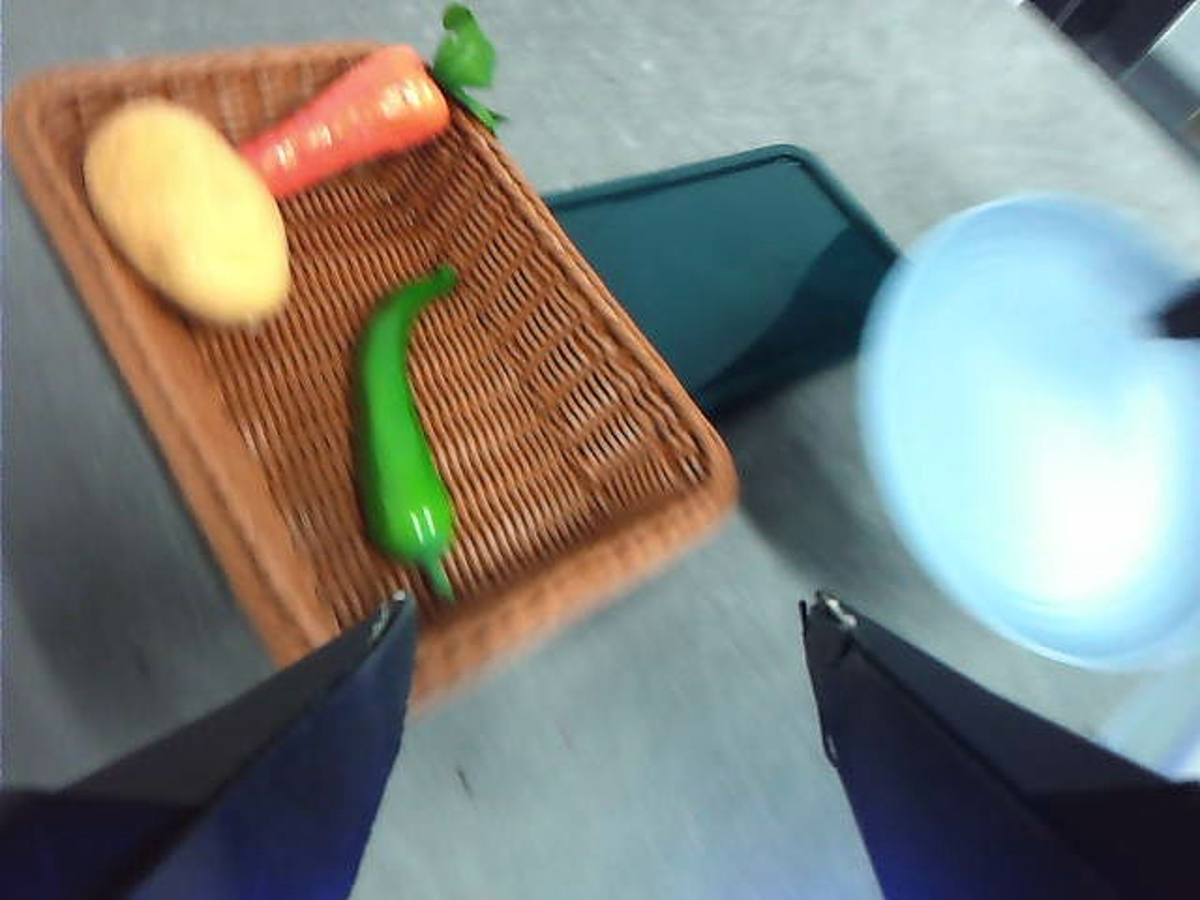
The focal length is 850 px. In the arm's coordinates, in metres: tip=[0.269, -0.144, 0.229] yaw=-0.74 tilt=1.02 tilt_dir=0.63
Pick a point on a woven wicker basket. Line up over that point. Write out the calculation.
Woven wicker basket: at (602, 404)
Spot straight below the gripper: (426, 873)
Offset right in the image ~ 0.050 m
Offset up in the image ~ 0.188 m
Image right, in the arm's axes = (cos(yaw), sin(yaw)) = (cos(-0.74), sin(-0.74)) = (0.738, -0.674)
Image up, in the arm's axes = (-sin(yaw), cos(yaw)) = (0.674, 0.738)
Move = offset right * image right + offset up * image up = 0.050 * (0.738, -0.674) + 0.188 * (0.674, 0.738) = (0.164, 0.105) m
New position = tip + move = (0.269, -0.144) + (0.164, 0.105) = (0.433, -0.039) m
Length of the move = sqrt(0.164**2 + 0.105**2) = 0.195 m
Lined up before moving (within 0.02 m)? 0.195 >= 0.02, so no
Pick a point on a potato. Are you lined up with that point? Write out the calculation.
Potato: at (184, 209)
Spot straight below the gripper: (426, 873)
Offset right in the image ~ -0.127 m
Offset up in the image ~ 0.206 m
Image right, in the arm's axes = (cos(yaw), sin(yaw)) = (cos(-0.74), sin(-0.74)) = (0.738, -0.674)
Image up, in the arm's axes = (-sin(yaw), cos(yaw)) = (0.674, 0.738)
Move = offset right * image right + offset up * image up = -0.127 * (0.738, -0.674) + 0.206 * (0.674, 0.738) = (0.045, 0.238) m
New position = tip + move = (0.269, -0.144) + (0.045, 0.238) = (0.314, 0.094) m
Length of the move = sqrt(0.045**2 + 0.238**2) = 0.242 m
Lined up (within 0.02 m)? 0.242 >= 0.02, so no
